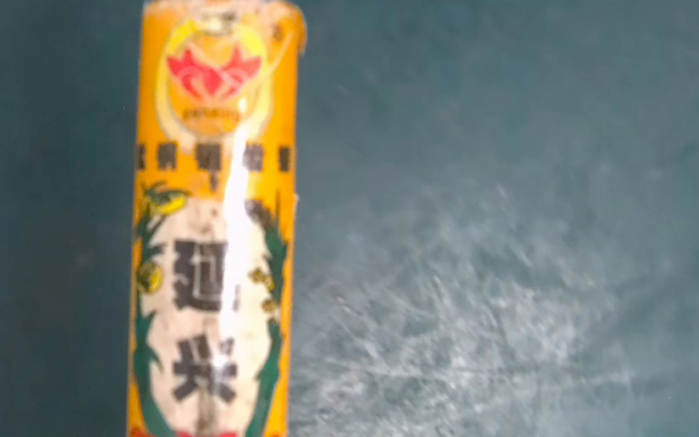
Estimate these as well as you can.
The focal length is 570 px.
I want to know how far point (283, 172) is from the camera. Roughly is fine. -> 7cm
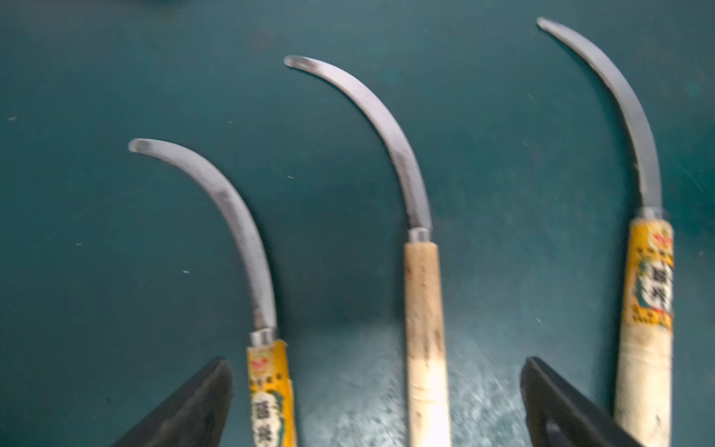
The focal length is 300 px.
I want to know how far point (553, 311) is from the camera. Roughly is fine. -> 19cm
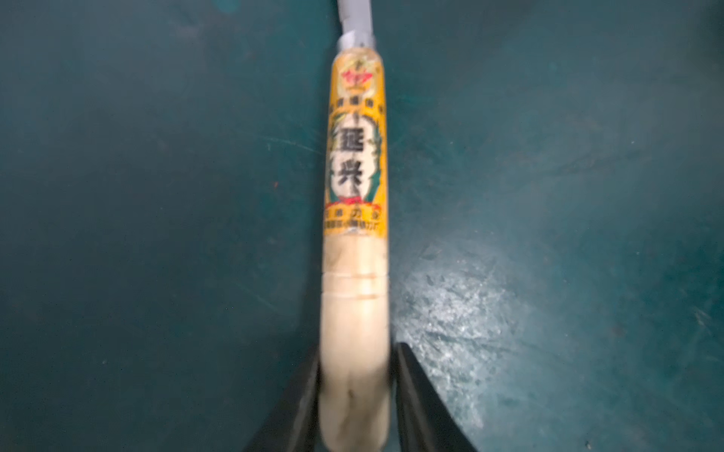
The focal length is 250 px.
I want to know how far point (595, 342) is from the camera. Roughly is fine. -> 10cm
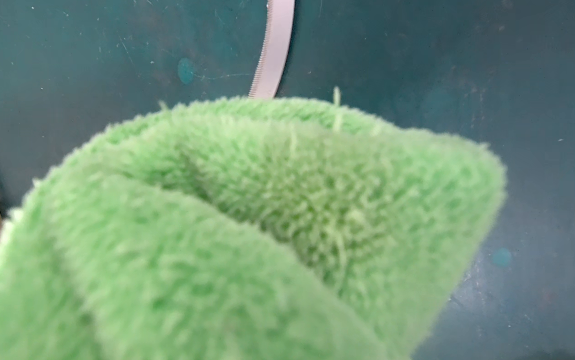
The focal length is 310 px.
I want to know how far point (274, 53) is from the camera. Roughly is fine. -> 18cm
